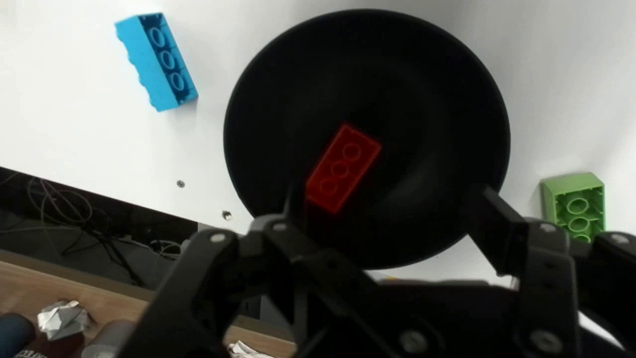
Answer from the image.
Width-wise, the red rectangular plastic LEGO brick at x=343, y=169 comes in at 3.2 centimeters.
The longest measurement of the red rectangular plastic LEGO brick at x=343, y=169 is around 6.4 centimeters.
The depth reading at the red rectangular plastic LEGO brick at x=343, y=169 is 26.0 centimeters.
